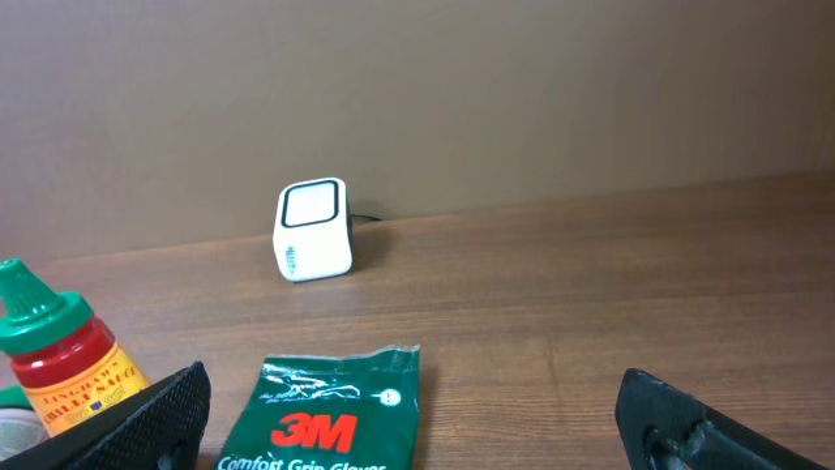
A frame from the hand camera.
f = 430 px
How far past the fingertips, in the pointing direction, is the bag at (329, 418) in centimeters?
14.8cm.
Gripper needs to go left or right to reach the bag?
Left.
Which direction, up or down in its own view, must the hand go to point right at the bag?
Down.
